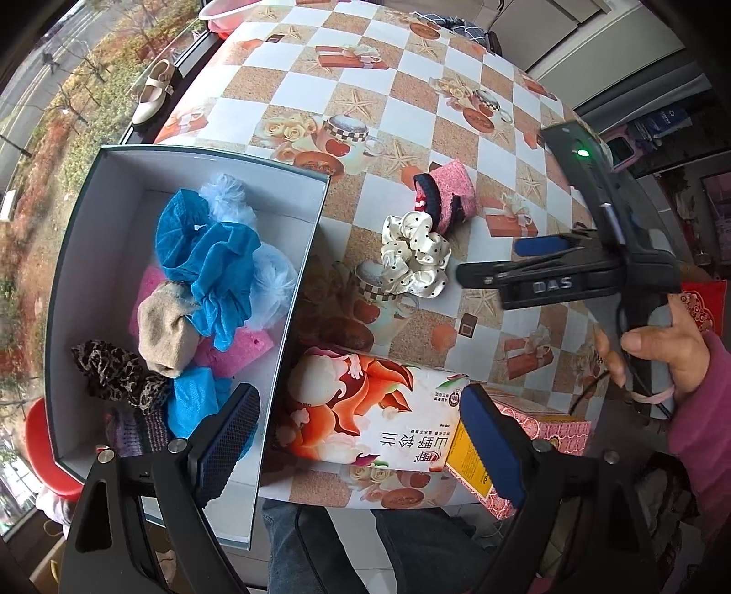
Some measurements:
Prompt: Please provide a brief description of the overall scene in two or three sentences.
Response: The photograph shows a table with a checked, patterned covering beside a window, on which an open box holds several soft fabric items. Outside the box lie a white polka-dot scrunchie, a pink and dark rolled fabric item, a floral printed pack and a patterned carton. On the right, a person's hand grips a black handheld device above the table.

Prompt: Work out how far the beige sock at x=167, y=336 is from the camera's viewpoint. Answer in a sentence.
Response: From the lens, the beige sock at x=167, y=336 is about 0.175 metres away.

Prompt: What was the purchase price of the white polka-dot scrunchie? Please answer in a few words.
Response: Cannot be determined from the photograph.

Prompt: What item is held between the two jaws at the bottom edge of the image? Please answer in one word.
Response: Nothing

